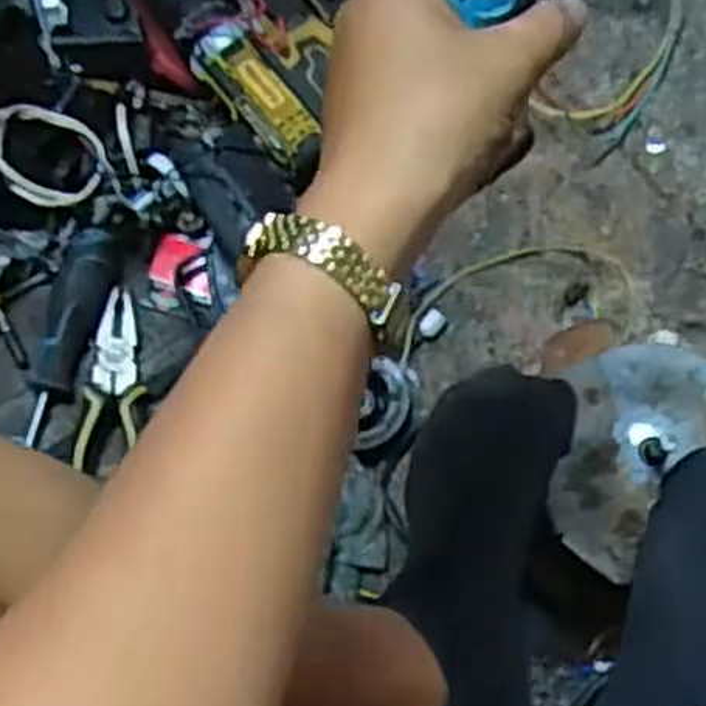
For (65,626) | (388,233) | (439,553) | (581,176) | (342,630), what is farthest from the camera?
(581,176)

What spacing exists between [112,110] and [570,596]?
0.434 m

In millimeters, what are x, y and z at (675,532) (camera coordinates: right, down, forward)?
(171, 95, 589)

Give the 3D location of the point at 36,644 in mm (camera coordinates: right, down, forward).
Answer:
(-76, 70, 275)

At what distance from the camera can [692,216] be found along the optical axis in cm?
78.3

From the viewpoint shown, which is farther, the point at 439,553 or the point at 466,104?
the point at 439,553

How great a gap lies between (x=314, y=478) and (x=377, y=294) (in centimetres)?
5.9

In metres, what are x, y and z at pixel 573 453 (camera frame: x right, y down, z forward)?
(0.127, 0.058, 0.649)

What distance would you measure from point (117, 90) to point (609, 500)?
43.7cm

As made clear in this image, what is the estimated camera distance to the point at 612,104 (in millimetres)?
809

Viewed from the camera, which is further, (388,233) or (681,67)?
(681,67)

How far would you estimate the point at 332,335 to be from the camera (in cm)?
32.3

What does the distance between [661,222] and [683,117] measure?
0.266ft

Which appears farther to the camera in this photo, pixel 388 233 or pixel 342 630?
pixel 342 630

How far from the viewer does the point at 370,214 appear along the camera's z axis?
33.2 centimetres

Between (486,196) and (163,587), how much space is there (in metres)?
0.563

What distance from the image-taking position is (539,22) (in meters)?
0.374

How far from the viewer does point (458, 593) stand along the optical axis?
583 mm

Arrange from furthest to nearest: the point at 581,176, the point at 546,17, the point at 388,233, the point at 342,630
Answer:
the point at 581,176 → the point at 342,630 → the point at 546,17 → the point at 388,233

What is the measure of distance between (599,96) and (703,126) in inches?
2.99

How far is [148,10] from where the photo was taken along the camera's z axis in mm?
828

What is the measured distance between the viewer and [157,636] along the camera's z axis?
27.5 centimetres

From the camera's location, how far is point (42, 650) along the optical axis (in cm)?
27.4
